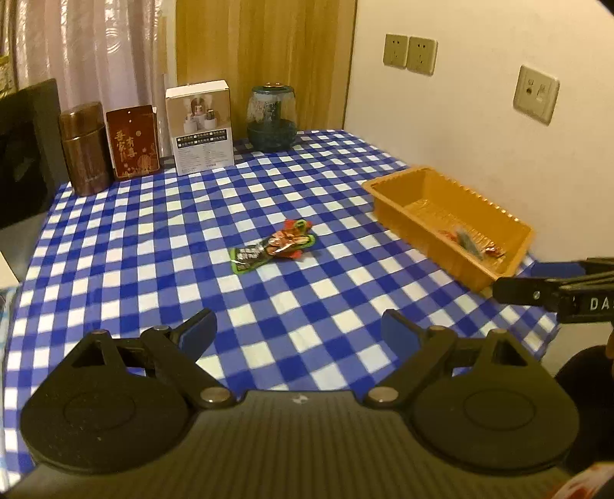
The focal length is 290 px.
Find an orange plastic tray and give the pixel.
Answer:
(399, 200)

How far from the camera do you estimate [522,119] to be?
37.2 cm

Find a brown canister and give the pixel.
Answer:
[83,150]

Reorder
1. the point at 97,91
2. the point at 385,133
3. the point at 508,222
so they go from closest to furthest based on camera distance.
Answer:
the point at 508,222 → the point at 385,133 → the point at 97,91

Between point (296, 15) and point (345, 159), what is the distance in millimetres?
422

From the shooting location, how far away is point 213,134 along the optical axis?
1.836 feet

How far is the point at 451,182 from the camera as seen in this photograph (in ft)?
1.637

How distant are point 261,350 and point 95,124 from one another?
1.820 ft

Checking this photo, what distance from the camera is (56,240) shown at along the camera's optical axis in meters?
0.381

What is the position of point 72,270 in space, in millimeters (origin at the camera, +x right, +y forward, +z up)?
(-346, 337, -43)

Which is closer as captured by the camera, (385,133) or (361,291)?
(361,291)

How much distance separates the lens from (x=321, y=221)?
473mm

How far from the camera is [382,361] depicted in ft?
0.912

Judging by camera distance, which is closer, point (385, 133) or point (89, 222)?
point (89, 222)

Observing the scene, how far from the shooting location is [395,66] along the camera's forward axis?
603 mm

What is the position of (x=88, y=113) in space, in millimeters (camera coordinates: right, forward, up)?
(-434, 428, 266)

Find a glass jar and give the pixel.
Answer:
(273, 119)

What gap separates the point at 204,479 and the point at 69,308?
0.388 meters

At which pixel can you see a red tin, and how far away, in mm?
[132,142], 515 mm

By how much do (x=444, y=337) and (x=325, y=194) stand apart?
47.7 centimetres

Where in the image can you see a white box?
(202, 127)

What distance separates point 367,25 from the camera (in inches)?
24.64
